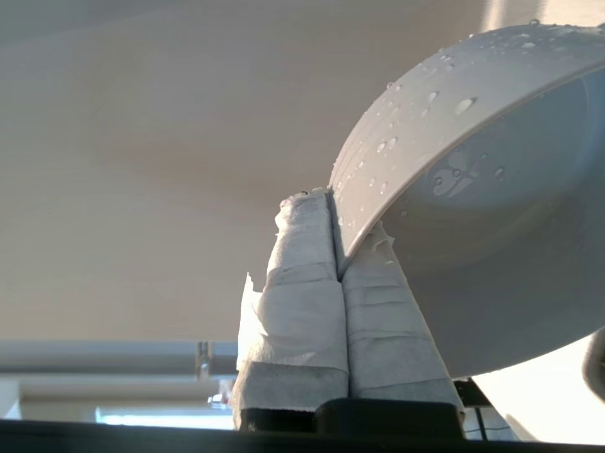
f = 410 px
Relative to the camera, the spot at pixel x=133, y=109 sits at a depth of 0.39 meters.
Between the spot at pixel x=257, y=239 and the spot at pixel x=192, y=274, the distance is 0.08 meters.
Comparing the spot at pixel x=257, y=239 and the spot at pixel x=229, y=81, the smaller distance from the camera belongs to the spot at pixel x=229, y=81.
The depth of the spot at pixel x=129, y=190 is 0.42 meters.
From the viewpoint of this photo, the spot at pixel x=238, y=126 is 0.41 meters away.
The photo places the spot at pixel x=192, y=274 at a depth of 0.46 meters.
